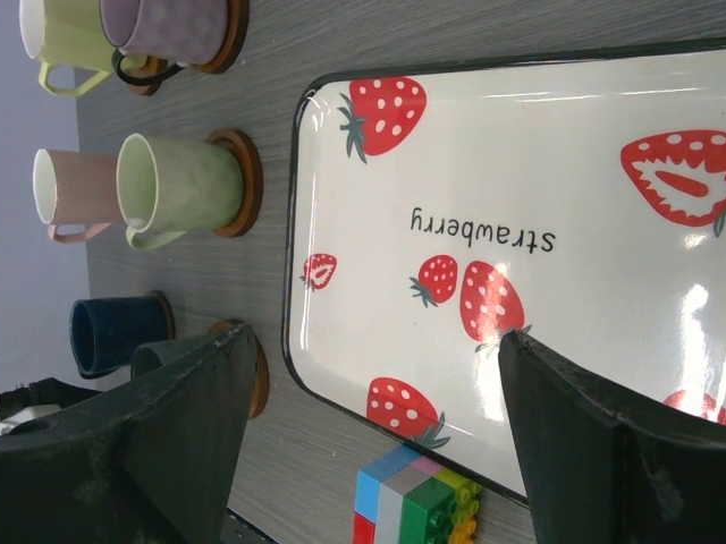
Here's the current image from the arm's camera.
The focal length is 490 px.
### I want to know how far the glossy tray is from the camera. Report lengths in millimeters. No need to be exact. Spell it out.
two hundred seventy-three millimetres

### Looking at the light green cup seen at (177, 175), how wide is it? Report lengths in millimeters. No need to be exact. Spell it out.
one hundred seventeen millimetres

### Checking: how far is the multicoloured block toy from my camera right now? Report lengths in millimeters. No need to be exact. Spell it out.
three hundred millimetres

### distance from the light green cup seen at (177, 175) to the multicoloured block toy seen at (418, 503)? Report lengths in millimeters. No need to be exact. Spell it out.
three hundred twenty-five millimetres

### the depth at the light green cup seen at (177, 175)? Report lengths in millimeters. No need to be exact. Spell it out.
four hundred twenty millimetres

